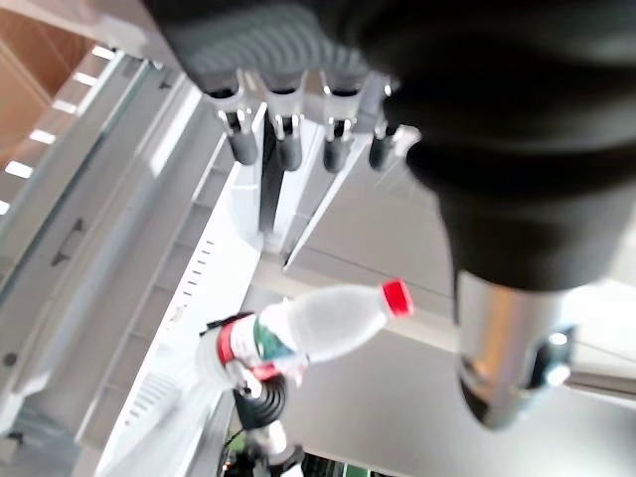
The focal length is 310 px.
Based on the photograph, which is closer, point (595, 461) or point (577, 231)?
point (577, 231)

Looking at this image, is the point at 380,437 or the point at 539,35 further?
the point at 380,437

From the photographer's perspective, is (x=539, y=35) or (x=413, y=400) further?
(x=413, y=400)

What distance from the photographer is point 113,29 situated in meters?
0.180

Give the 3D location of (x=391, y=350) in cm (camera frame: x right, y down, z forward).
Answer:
(20.5, 29.1, 96.2)

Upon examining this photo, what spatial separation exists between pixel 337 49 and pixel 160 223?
209mm

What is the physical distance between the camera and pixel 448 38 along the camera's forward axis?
0.048m

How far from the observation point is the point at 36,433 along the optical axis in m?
0.210

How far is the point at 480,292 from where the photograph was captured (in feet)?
0.238

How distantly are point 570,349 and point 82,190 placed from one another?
0.960ft

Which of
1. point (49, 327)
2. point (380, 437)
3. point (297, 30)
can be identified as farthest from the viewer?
point (380, 437)

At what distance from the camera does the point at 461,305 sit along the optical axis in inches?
3.21

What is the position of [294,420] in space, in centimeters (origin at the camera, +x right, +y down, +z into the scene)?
(-8.4, 46.1, 87.4)

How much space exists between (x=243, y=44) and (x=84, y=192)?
22.2cm

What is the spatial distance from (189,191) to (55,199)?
0.287 feet

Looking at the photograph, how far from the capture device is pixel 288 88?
0.450ft

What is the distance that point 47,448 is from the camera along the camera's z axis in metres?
0.210

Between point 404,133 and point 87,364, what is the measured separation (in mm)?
255

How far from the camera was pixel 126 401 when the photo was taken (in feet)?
0.620

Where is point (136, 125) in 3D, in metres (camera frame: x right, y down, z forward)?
(-0.151, -0.105, 0.252)

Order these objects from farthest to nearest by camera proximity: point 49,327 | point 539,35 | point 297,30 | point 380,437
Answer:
point 380,437 > point 49,327 > point 297,30 > point 539,35

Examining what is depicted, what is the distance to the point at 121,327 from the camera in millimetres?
207

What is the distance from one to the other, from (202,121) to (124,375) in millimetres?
205
